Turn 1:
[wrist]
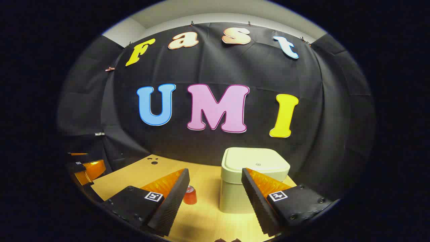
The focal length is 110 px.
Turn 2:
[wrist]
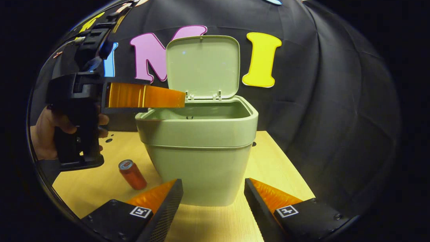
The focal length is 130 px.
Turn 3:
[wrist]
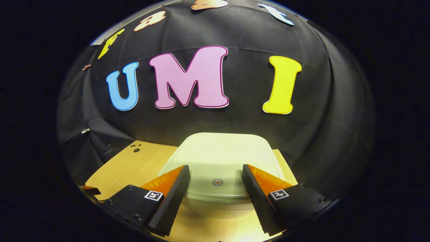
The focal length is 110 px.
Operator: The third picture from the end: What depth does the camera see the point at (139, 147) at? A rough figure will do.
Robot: 776 mm
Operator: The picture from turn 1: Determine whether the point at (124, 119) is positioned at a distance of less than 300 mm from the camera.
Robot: no
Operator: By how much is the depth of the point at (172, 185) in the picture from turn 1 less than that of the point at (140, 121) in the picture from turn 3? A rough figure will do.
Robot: 466 mm
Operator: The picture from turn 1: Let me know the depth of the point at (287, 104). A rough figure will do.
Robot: 516 mm
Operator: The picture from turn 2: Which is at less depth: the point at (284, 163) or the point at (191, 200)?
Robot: the point at (191, 200)
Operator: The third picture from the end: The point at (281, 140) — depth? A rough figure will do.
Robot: 586 mm
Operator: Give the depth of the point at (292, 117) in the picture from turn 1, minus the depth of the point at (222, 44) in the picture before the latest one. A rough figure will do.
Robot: 269 mm
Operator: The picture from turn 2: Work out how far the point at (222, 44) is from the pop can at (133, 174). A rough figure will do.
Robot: 473 mm
